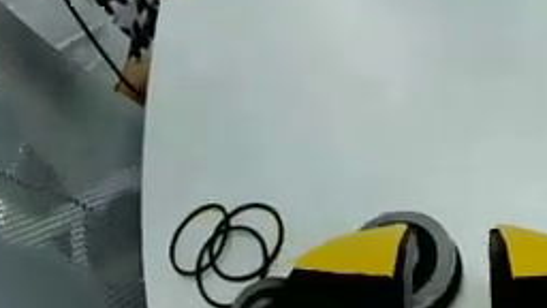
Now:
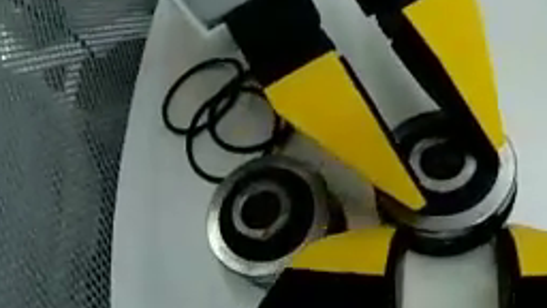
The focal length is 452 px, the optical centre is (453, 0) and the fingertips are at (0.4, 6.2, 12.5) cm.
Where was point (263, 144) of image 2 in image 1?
[258, 270]
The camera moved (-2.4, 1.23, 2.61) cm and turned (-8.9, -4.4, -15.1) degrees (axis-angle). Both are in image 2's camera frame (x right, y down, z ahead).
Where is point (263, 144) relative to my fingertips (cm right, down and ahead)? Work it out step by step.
Match in image 1: (258, 270)
Lens distortion: too large to triangulate
Estimated depth ≈ 15.1 cm
Right of the camera ≈ -7.0 cm
Down from the camera ≈ 5.3 cm
Offset = (right, down, depth) - fingertips = (-7.0, 5.3, 15.1) - (0.4, 6.2, 12.5) = (-7.4, -0.9, 2.6) cm
Would closing now pinch that exact spot? no
